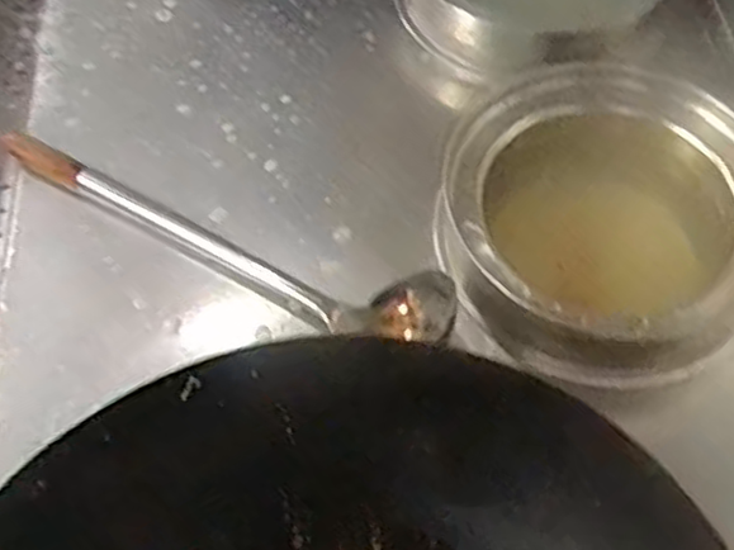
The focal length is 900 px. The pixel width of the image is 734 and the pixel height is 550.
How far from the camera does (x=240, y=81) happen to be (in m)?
1.125

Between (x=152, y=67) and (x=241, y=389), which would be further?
(x=152, y=67)

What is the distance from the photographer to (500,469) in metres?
0.593

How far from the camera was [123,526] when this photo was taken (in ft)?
1.832

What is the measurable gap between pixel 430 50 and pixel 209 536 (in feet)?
2.098

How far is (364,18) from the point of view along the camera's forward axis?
3.723 feet

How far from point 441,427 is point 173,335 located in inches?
14.31

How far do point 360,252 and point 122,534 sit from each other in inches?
14.39

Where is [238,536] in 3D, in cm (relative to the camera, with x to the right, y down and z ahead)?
(-8.3, 17.1, 59.0)

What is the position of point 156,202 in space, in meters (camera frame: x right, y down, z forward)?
(-0.211, -0.073, 0.911)

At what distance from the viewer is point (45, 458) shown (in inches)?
20.62

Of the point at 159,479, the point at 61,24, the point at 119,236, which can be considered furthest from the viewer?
the point at 61,24

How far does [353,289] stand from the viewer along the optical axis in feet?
2.743

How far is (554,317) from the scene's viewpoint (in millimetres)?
747

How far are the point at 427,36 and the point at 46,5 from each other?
466 mm

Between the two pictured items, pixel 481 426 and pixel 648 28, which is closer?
pixel 481 426

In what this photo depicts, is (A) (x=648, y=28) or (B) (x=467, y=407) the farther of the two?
(A) (x=648, y=28)

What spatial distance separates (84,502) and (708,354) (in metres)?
0.541

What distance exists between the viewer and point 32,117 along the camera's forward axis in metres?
0.966

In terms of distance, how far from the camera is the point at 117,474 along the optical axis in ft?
1.814

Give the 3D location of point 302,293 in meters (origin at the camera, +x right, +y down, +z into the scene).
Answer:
(-0.059, 0.017, 0.827)

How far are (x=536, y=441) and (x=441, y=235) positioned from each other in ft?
1.044

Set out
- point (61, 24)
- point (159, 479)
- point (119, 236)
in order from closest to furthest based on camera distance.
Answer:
1. point (159, 479)
2. point (119, 236)
3. point (61, 24)
